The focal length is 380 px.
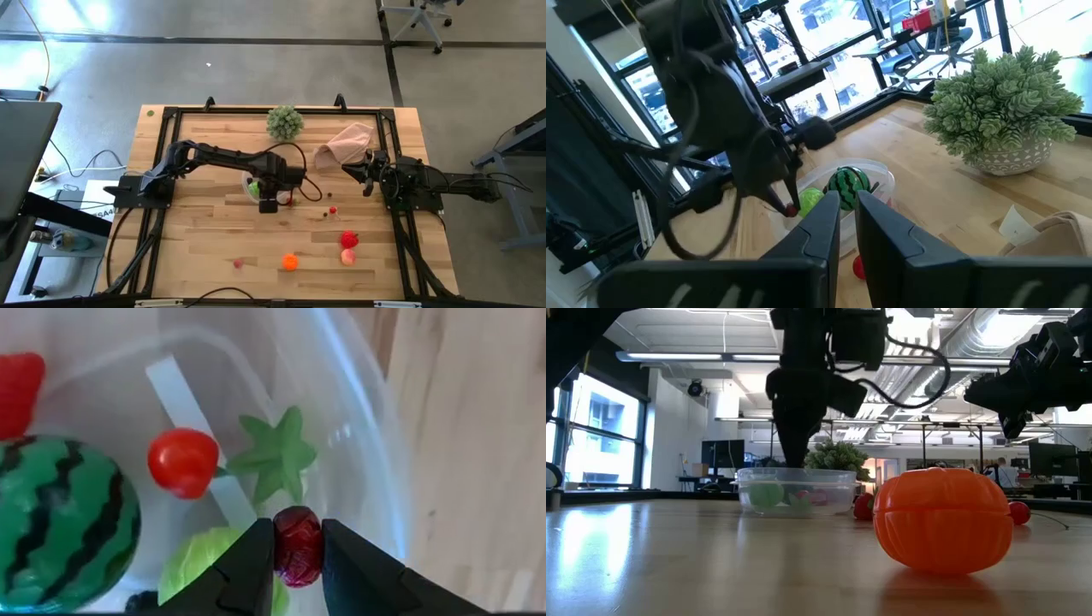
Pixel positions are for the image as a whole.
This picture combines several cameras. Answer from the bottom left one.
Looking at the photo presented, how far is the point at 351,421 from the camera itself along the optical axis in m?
0.152

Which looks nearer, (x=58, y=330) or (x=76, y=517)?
(x=76, y=517)

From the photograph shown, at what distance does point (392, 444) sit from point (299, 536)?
77mm

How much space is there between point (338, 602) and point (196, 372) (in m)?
0.100

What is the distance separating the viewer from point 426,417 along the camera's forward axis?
0.152 metres

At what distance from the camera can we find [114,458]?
6.17 inches

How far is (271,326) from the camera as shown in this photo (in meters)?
0.139

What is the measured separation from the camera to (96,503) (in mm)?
110

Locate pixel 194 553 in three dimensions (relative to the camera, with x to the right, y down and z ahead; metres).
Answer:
(-0.029, 0.034, 0.137)

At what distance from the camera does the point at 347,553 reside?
81 millimetres

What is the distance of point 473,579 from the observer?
0.180 meters

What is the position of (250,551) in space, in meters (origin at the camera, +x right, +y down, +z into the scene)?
(-0.005, 0.020, 0.082)

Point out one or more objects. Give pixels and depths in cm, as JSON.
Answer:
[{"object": "striped watermelon", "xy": [32, 527], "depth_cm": 9.8}, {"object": "small dark red berry", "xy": [299, 546], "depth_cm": 9.7}, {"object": "tupperware", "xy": [360, 446], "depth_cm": 15.6}, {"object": "small tomato", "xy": [183, 460], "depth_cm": 12.6}]

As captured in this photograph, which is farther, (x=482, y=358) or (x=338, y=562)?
(x=482, y=358)

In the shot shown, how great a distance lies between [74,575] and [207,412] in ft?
0.247

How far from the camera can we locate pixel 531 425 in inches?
6.03

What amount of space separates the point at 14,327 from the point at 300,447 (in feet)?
0.386

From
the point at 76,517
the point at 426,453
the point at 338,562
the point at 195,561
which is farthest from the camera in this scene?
the point at 426,453
